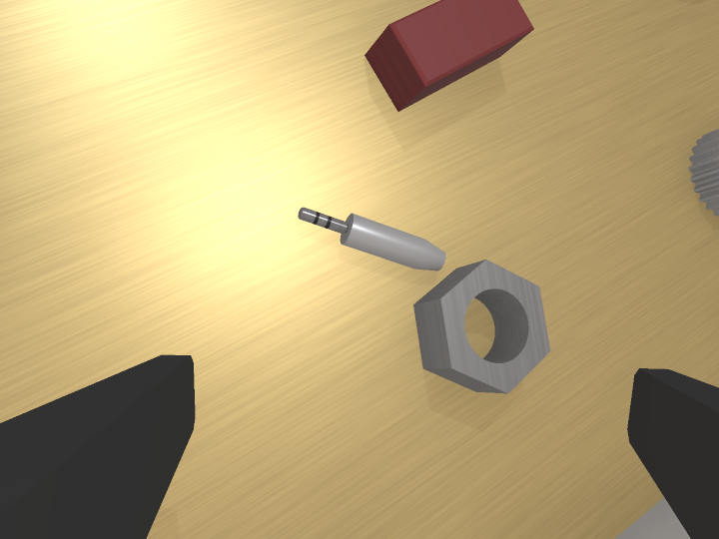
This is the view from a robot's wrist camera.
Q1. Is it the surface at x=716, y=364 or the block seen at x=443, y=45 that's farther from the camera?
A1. Looks like the surface at x=716, y=364.

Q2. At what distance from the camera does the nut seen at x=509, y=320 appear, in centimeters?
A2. About 18.6 cm from the camera.

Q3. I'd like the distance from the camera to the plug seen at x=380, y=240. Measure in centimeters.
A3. Approximately 17.4 cm.

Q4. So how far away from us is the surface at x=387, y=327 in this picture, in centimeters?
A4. Somewhere near 18.1 cm.

